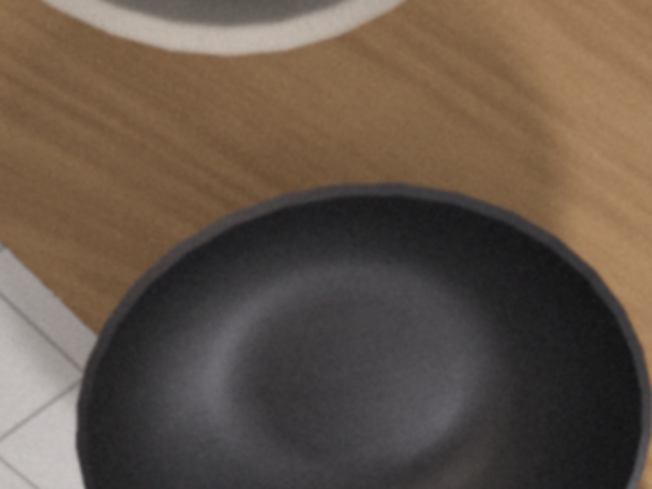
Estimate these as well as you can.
Question: From where this photo was taken, how far away is the bowl @ 360,418? Roughly is fine.
Answer: Roughly 195 mm.

Question: If I'm looking through this camera, how far away is the point at 581,52? Roughly is fine.
Answer: Roughly 156 mm.

Question: camera to the point at 359,405 distance pls
Roughly is fine.
Answer: Roughly 193 mm.

Question: In this picture, how far from the camera is the point at 568,67? Roughly is fine.
Answer: Roughly 158 mm.

Question: From the camera, how far is the point at 176,145? Roughly is fine.
Answer: Roughly 168 mm.

